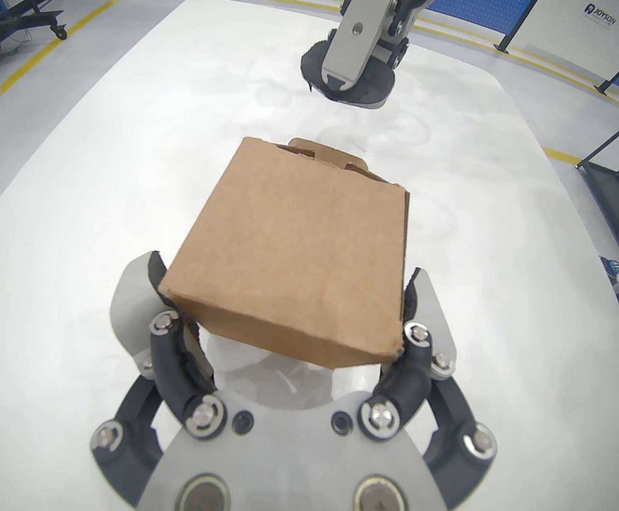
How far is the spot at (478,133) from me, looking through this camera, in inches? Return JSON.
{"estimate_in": 11.8}

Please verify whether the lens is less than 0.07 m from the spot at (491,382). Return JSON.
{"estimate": false}

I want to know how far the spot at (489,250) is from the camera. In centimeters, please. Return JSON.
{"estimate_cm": 20.5}

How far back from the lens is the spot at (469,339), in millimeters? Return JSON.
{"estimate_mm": 161}

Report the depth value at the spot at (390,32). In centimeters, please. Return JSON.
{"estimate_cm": 13.6}

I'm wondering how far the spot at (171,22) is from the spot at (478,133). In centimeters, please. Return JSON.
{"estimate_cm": 47.4}

